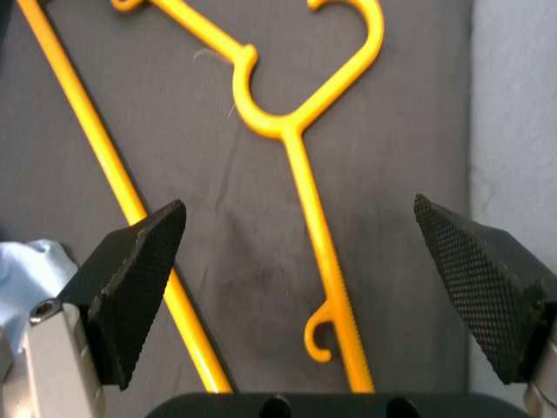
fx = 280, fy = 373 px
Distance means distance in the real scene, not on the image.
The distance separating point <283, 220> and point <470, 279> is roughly 10.3 centimeters.
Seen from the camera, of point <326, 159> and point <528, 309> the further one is point <326, 159>.
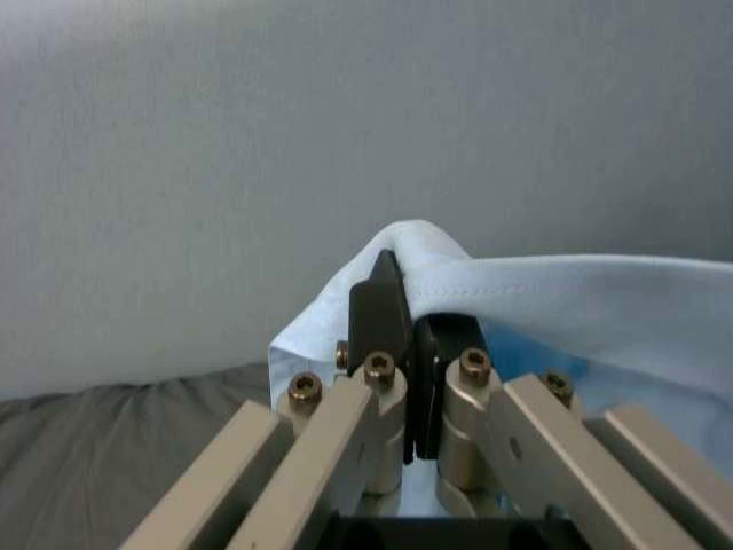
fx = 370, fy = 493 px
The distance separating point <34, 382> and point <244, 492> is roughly 60.9 centimeters.
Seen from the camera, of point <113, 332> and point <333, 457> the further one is point <113, 332>.
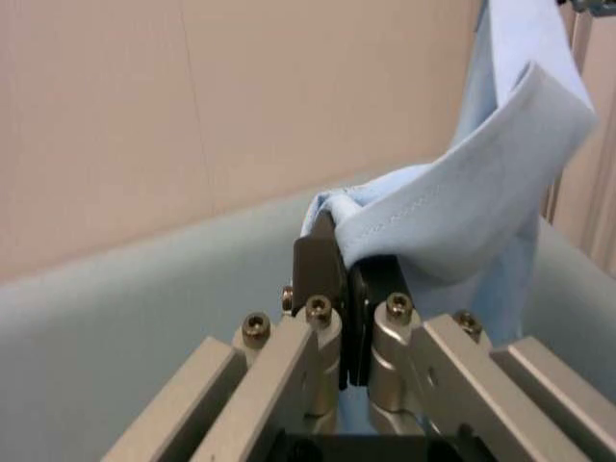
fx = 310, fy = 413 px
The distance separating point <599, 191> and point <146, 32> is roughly 123.8 centimeters.
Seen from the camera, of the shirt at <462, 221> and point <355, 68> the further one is point <355, 68>.
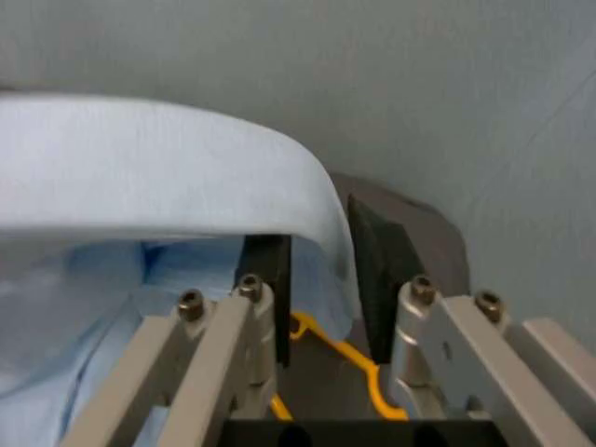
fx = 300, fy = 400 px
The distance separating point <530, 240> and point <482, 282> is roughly 7.8 centimeters.
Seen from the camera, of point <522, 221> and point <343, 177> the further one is point <343, 177>.
